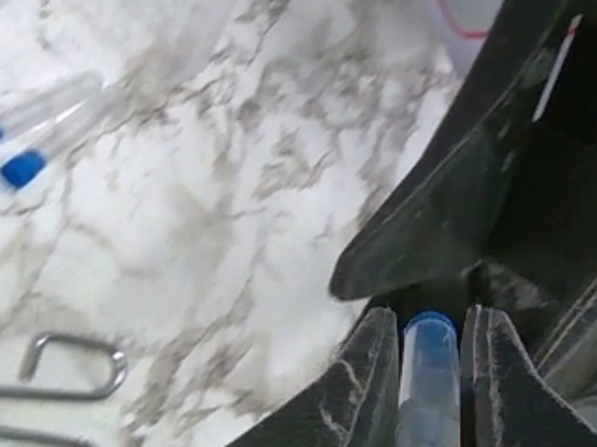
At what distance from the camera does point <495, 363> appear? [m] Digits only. 0.109
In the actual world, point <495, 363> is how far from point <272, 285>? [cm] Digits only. 40.8
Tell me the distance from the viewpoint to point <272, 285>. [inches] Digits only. 20.3
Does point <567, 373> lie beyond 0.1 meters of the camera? yes
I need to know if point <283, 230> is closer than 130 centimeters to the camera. yes
